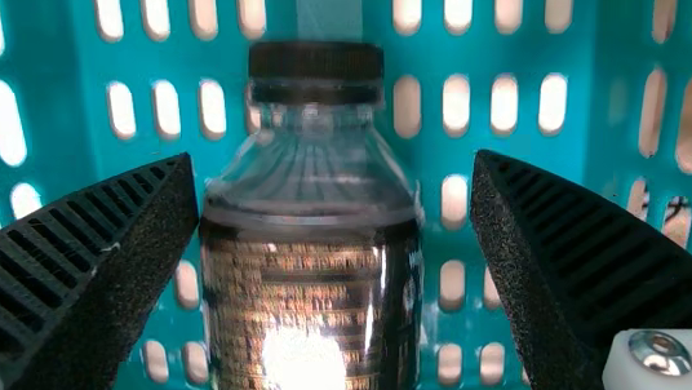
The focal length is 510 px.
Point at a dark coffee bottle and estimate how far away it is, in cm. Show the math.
Position in the image: (301, 318)
Opposite edges: (202, 262), (421, 262)
Apparent size = 421 − 202 = 219 px
Physical size ≈ 6.1 cm
Distance = focal length × physical size ÷ apparent size = 510 × 6.1 ÷ 219 = 14.2 cm
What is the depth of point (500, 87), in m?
0.187
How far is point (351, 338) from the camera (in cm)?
13.4
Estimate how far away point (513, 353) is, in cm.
21.4
